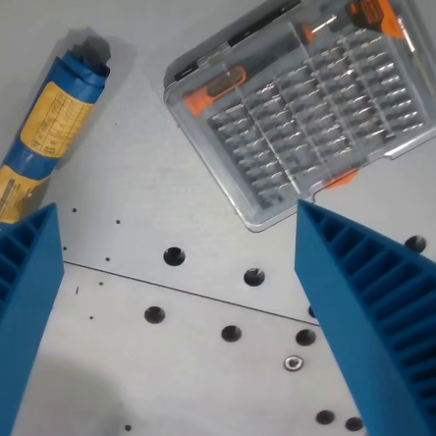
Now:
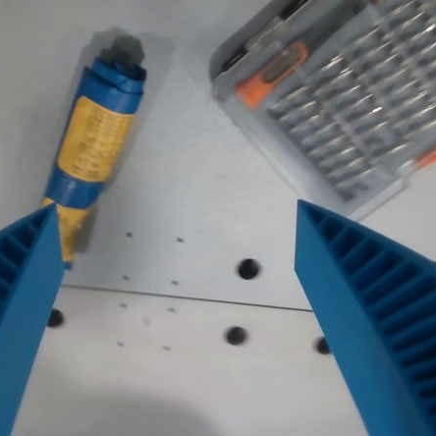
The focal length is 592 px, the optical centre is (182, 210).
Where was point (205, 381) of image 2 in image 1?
[123, 353]
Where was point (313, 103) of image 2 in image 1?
[247, 119]
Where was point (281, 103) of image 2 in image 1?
[220, 115]
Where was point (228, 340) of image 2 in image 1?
[148, 318]
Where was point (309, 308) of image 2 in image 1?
[223, 299]
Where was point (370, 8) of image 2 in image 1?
[303, 48]
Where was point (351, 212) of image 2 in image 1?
[267, 219]
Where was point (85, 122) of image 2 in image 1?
[50, 104]
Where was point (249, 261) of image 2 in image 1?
[175, 250]
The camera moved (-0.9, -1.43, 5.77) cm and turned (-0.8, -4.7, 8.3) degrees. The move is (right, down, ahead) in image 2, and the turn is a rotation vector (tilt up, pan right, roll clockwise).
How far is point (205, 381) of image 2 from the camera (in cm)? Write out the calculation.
Same point in image 1: (123, 353)
Lens distortion: small
Corrected for the turn = (123, 353) rotated by (0.8, 4.7, -8.3) degrees = (192, 347)
Parallax in y = 347 - 381 = -34 px
Pixels from centre = 347 - 210 = 137 px
Depth = (focal length × move down - pixels from centre × move ahead) / parallax = (592 × (-1.43) - 137 × 5.77) / (-34) = (-846.56 - 790.49) / (-34) = -1637.05 / (-34) = 48.1 cm
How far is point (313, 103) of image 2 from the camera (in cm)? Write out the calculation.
Same point in image 1: (247, 119)
Lens distortion: small
Corrected for the turn = (247, 119) rotated by (0.8, 4.7, -8.3) degrees = (282, 97)
Parallax in x = 282 - 313 = -31 px
Pixels from centre = 282 - 182 = 100 px
Depth = (focal length × move right - pixels from centre × move ahead) / parallax = (592 × (-0.9) - 100 × 5.77) / (-31) = (-532.8 - 577) / (-31) = -1109.8 / (-31) = 35.8 cm
